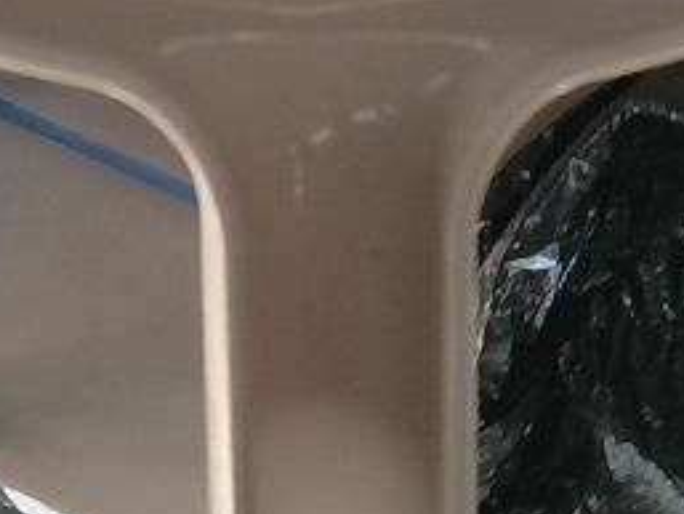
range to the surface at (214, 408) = 0.141 meters
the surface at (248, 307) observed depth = 0.137 meters
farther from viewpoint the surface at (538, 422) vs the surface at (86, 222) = the surface at (86, 222)
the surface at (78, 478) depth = 0.695 meters
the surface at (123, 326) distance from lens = 0.635 meters
